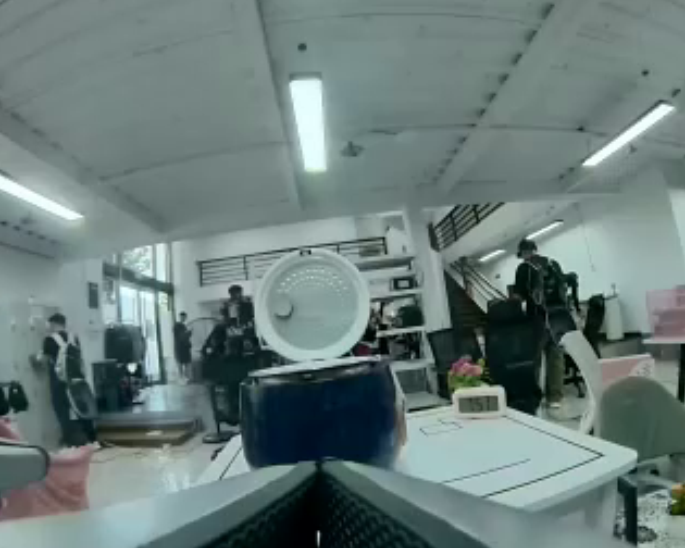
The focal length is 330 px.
Q: What's the depth of the cooker near (320, 412) in this frame? (in m) A rough figure will do.
A: approximately 0.4 metres
Q: Any idea how far point (109, 59) is from the cooker near (320, 412)? (in m) A rough figure will do.
A: approximately 2.4 metres
Q: Pick the nearer of point (179, 103) and point (109, 59).
A: point (109, 59)
Q: Point (425, 166) — depth? (in m) A rough figure will do.
A: approximately 3.8 metres
Q: Assess if point (51, 248) is at a larger distance from the camera than point (553, 88).
A: yes
Q: Estimate the depth separation of point (294, 214) relative to point (179, 25). (in m) A rough figure will do.
A: approximately 2.7 metres
Q: Distance between point (553, 88) and point (179, 25) please
(in m) A rough figure will do.
A: approximately 2.9 metres
